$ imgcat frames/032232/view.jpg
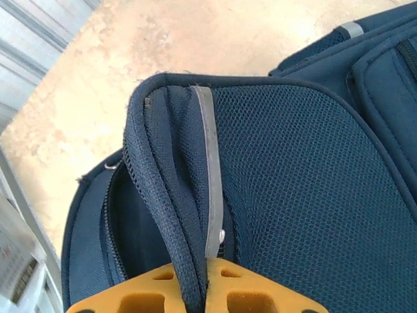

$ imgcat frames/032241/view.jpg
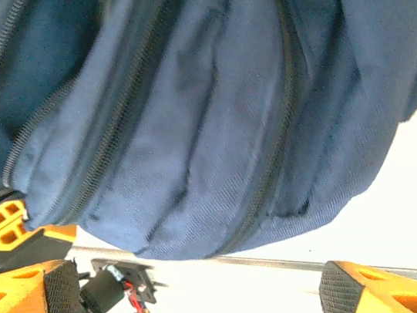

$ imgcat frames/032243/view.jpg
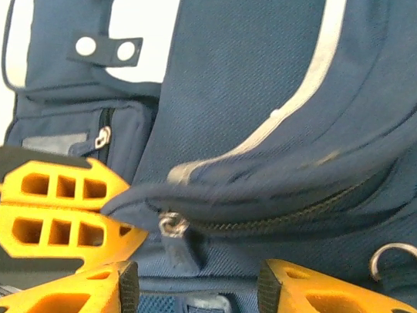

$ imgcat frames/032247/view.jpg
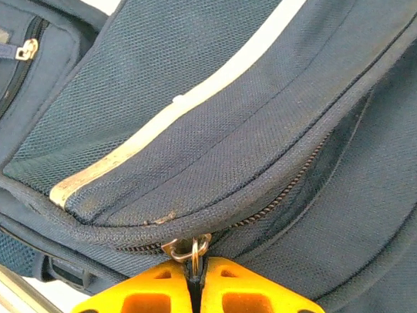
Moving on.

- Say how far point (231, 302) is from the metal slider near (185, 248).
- 3.6 centimetres
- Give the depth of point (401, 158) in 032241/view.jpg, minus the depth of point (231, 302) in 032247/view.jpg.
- 11.0 centimetres
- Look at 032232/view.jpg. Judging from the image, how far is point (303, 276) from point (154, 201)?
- 9.1 centimetres
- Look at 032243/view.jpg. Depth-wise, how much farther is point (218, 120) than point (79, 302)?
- 9.8 centimetres
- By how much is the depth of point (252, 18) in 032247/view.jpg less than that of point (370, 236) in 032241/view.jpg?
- 4.6 centimetres
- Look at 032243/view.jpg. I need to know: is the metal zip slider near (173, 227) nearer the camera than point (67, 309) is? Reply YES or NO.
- NO
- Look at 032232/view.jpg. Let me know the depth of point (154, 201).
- 7.1 centimetres
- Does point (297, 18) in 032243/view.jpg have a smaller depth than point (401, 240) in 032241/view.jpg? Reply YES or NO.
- YES
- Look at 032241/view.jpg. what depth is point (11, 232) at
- 21.4 centimetres
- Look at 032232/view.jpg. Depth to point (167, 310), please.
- 6.3 centimetres
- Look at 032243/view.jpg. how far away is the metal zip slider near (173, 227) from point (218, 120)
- 7.8 centimetres
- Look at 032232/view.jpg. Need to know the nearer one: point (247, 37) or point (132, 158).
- point (132, 158)
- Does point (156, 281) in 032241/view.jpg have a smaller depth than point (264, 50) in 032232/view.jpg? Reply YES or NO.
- NO
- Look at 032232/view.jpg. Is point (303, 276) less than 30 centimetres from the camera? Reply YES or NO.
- YES
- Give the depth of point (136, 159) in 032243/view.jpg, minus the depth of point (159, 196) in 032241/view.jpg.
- 7.7 centimetres
